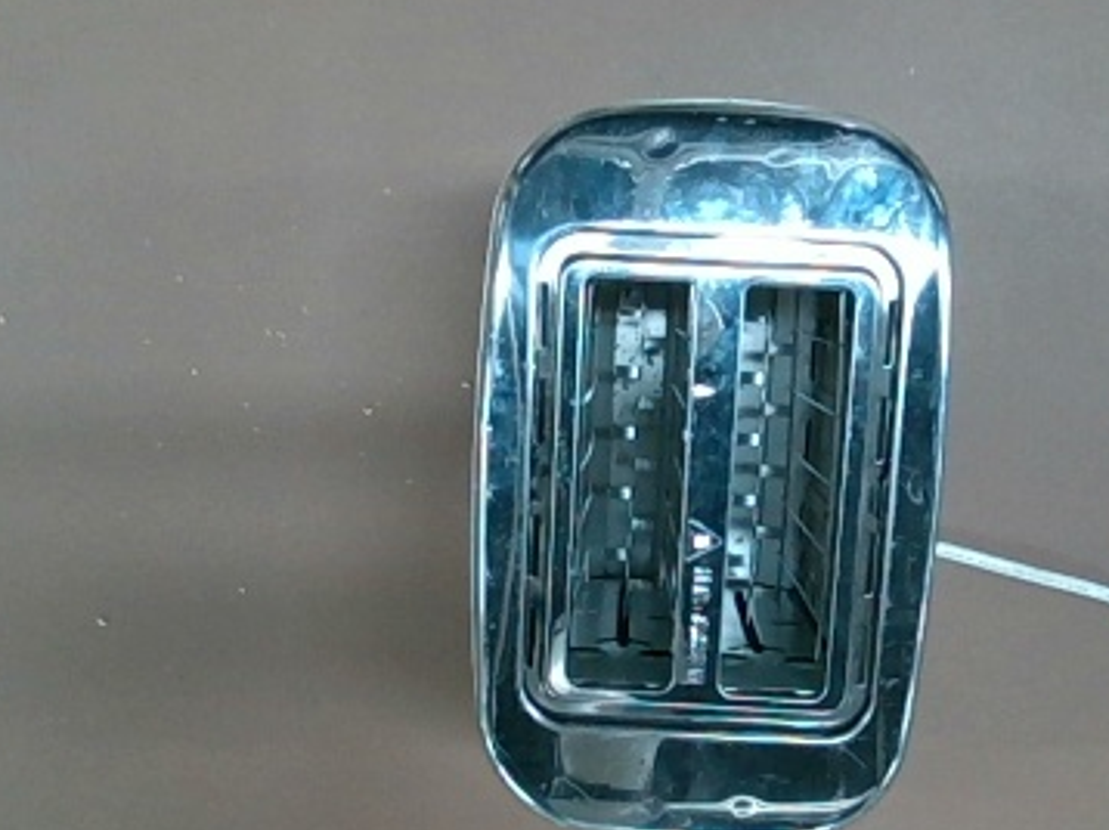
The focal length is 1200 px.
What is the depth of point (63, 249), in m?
0.57
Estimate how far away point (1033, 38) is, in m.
0.55
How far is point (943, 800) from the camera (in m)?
0.60
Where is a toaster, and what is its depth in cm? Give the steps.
Position in the image: (720, 506)
Endpoints: (474, 463), (941, 490)
Apparent span = √((941 - 474)² + (490 - 463)²) = 468 px
Actual span ≈ 15.7 cm
Depth = focal length · actual span / apparent span = 1200 · 15.7 / 468 = 40.3 cm
